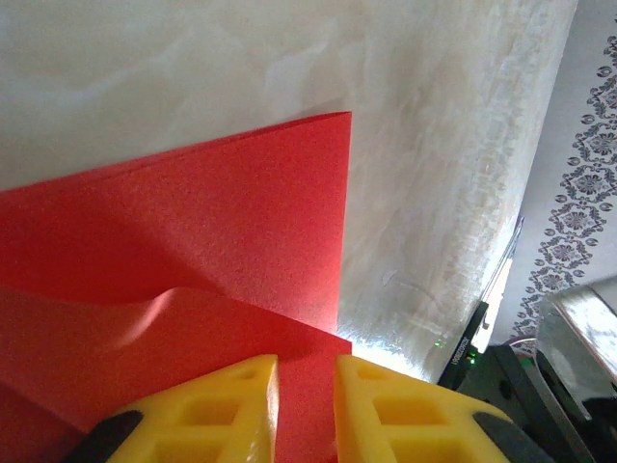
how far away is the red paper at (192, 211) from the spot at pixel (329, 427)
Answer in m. 0.093 m
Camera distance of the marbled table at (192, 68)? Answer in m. 0.058 m
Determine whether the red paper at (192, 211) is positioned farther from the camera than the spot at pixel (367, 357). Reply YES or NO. NO
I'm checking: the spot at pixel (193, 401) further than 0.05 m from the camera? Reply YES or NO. YES
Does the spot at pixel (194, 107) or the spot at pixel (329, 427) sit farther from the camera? the spot at pixel (329, 427)
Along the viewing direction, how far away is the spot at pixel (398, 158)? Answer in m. 0.133 m
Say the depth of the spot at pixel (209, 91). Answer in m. 0.062 m
